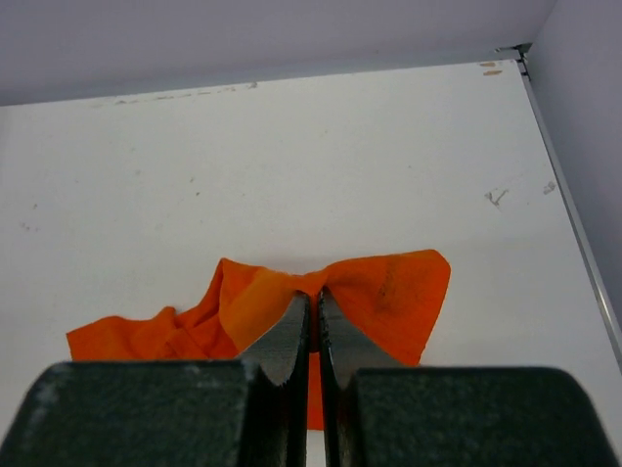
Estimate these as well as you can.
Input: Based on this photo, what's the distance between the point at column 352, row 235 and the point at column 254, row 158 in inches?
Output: In the real scene, the point at column 352, row 235 and the point at column 254, row 158 are separated by 7.8 inches, point to point.
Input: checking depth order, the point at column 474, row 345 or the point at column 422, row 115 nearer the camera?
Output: Of the point at column 422, row 115 and the point at column 474, row 345, the one nearer the lens is the point at column 474, row 345.
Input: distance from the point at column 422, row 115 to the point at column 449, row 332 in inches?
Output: Taking depth into account, the point at column 422, row 115 and the point at column 449, row 332 are 13.3 inches apart.
